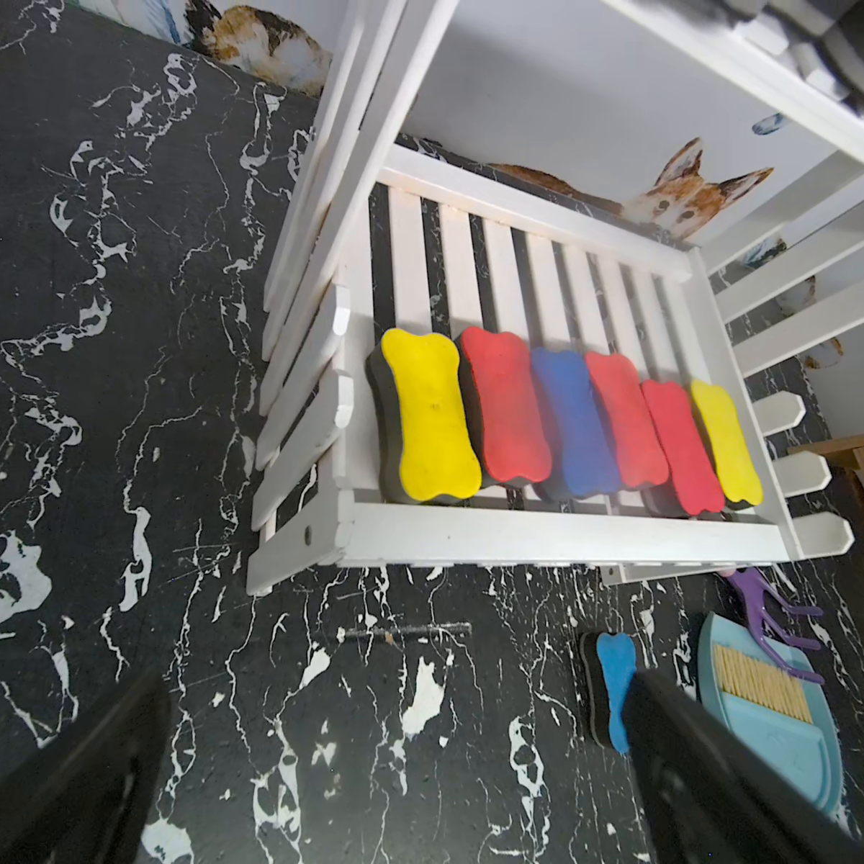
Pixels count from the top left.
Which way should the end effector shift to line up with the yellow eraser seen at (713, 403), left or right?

right

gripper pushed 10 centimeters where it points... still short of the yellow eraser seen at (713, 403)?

yes

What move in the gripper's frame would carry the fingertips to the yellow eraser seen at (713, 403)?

18.9 centimeters right; 3.3 centimeters down; 20.1 centimeters forward

